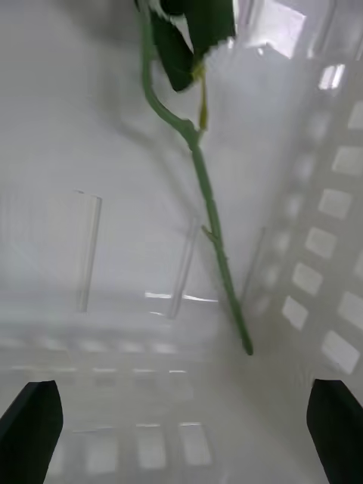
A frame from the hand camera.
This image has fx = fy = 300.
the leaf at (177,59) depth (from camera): 13 centimeters.
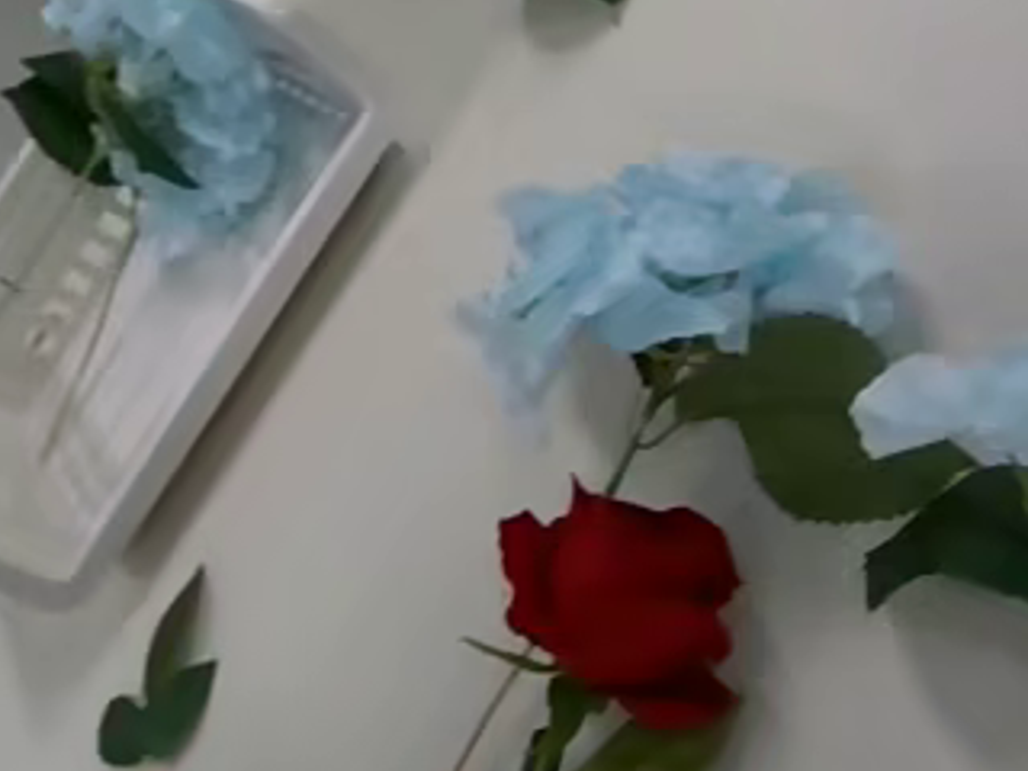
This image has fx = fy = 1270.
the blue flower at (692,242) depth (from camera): 42 centimeters.
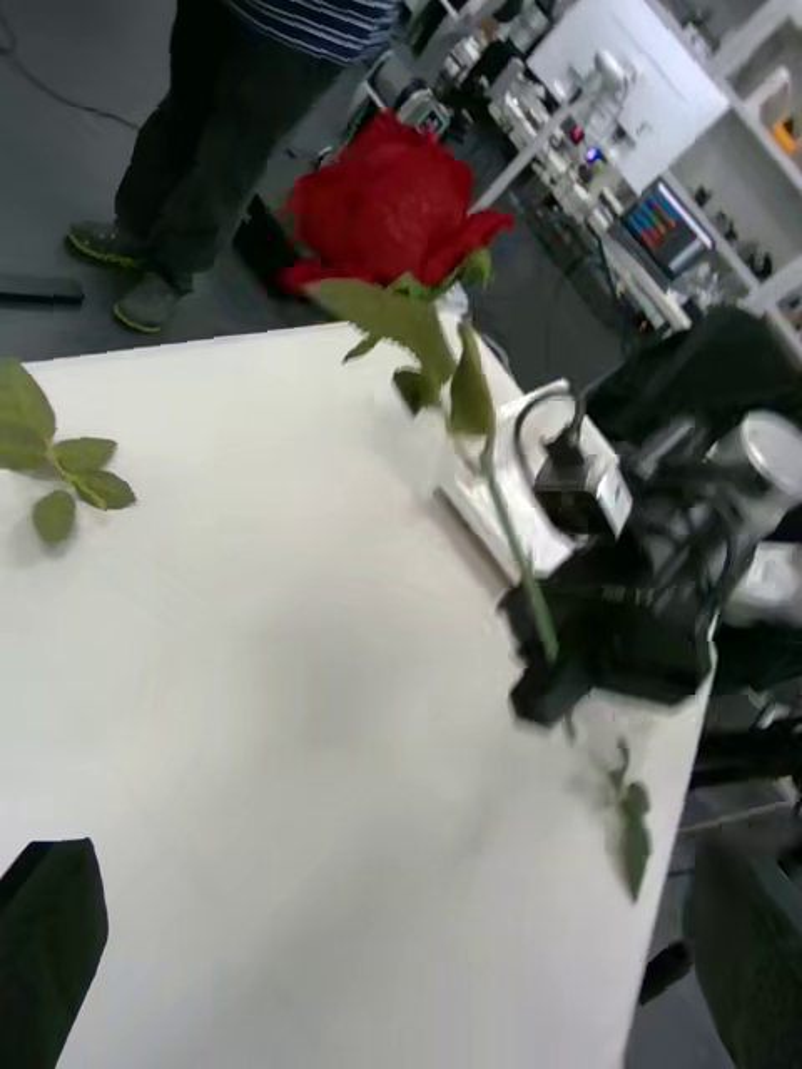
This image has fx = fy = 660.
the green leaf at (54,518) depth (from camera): 44 centimeters.
